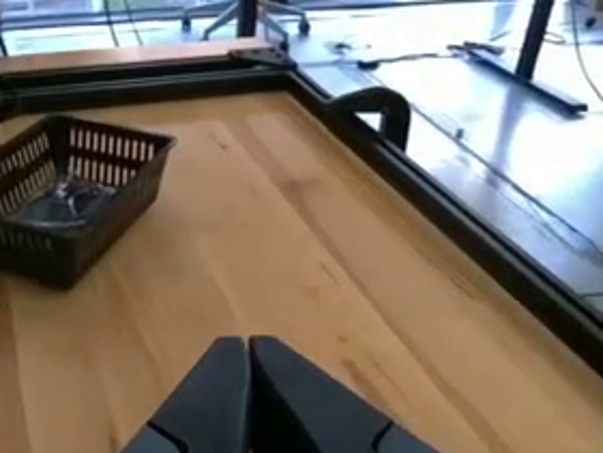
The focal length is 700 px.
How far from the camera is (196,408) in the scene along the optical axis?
0.077m

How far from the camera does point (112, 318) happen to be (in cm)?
41.4

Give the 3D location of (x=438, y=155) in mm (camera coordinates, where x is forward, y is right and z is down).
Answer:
(2613, 476, -253)

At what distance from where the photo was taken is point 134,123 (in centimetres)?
66.0

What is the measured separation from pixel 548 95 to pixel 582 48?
0.829 metres

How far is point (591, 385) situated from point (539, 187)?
2160mm

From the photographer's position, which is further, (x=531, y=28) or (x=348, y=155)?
(x=531, y=28)

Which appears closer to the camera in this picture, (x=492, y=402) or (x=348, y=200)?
(x=492, y=402)

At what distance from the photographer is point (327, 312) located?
447 mm

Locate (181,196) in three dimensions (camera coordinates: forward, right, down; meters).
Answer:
(0.549, -0.097, -0.024)

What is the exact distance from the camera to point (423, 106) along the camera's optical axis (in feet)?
9.872

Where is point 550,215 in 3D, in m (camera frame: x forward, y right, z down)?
(2.325, 0.761, -0.032)

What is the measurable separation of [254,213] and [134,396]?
211 mm

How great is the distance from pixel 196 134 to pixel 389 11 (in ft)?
11.599

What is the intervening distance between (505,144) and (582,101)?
61.6 cm

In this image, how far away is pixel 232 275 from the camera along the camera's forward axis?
18.46 inches

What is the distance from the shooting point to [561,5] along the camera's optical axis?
13.301 feet

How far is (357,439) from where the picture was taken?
7.2cm

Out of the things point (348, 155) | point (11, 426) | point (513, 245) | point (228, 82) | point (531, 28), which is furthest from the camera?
point (531, 28)

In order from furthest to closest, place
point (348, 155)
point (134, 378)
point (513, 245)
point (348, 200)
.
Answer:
1. point (348, 155)
2. point (348, 200)
3. point (513, 245)
4. point (134, 378)

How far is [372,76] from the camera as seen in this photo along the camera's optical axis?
3.268 metres

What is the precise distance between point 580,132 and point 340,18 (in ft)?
4.890
